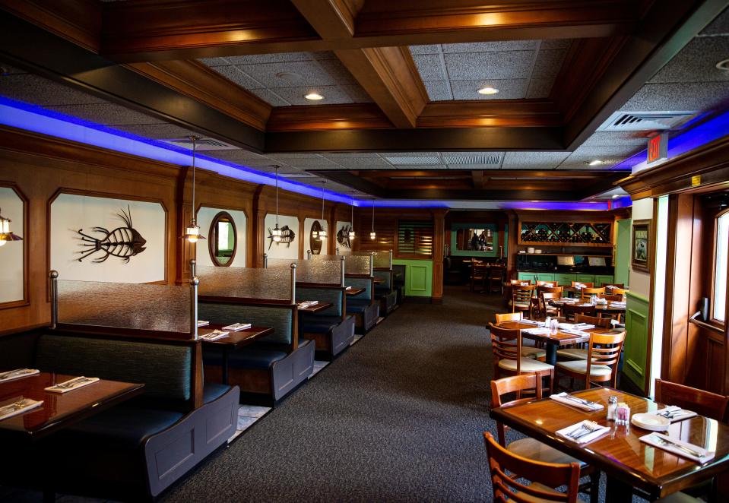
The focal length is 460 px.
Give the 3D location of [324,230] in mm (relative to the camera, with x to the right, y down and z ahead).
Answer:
(-986, -522, 11562)

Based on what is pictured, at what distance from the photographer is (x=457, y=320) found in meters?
10.3

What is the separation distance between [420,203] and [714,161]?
9.46 meters

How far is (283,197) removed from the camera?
8.98m

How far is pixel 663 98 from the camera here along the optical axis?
10.6 feet

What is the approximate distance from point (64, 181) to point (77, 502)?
2.94 m

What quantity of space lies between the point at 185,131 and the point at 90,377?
92.8 inches

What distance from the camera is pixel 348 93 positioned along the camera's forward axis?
4.42 m

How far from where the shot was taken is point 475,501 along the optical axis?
3.20m

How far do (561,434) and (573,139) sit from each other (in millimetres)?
2931

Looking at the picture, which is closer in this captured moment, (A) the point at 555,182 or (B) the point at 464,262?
(A) the point at 555,182

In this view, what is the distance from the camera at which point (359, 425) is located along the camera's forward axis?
14.7 ft

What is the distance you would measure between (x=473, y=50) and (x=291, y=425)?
3606mm

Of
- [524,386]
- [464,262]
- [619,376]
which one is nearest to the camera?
[524,386]

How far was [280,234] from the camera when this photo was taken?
8898 mm

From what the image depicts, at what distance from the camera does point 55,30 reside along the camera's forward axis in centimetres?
271

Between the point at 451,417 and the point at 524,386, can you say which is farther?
the point at 451,417

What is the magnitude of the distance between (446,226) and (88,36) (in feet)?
53.0

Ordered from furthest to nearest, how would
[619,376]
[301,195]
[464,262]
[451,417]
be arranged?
[464,262] > [301,195] > [619,376] > [451,417]

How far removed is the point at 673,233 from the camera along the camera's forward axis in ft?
15.4

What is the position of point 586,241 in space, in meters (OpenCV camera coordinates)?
(6.41, -0.30, 13.39)

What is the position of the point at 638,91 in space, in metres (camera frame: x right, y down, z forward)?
(1.81, -1.06, 3.06)

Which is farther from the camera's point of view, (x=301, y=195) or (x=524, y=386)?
(x=301, y=195)
